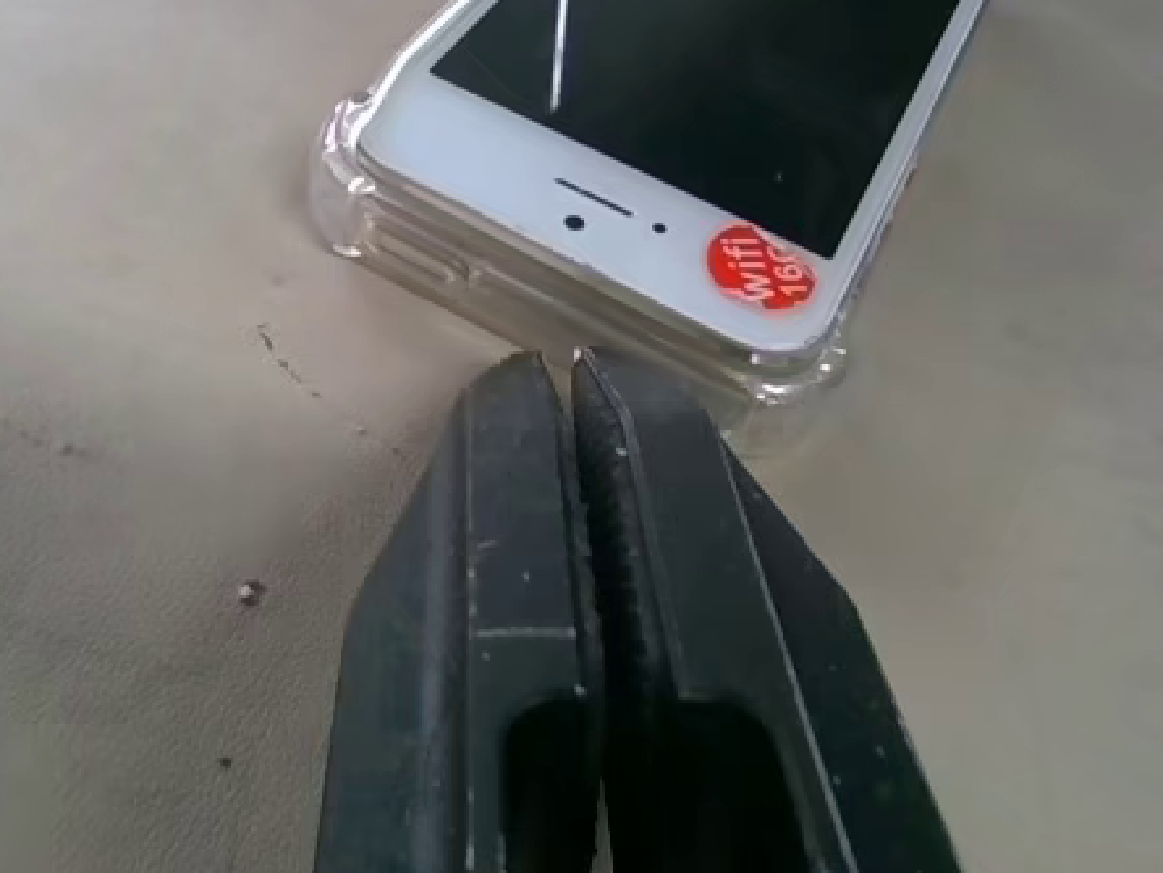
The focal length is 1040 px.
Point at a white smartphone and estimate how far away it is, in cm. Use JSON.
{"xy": [682, 95], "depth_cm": 12.1}
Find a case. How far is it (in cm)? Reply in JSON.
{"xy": [459, 260], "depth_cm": 10.9}
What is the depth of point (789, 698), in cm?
5.7
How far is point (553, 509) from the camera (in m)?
0.070
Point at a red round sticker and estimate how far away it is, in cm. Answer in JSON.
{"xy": [763, 273], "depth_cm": 10.6}
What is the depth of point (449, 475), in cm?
7.7
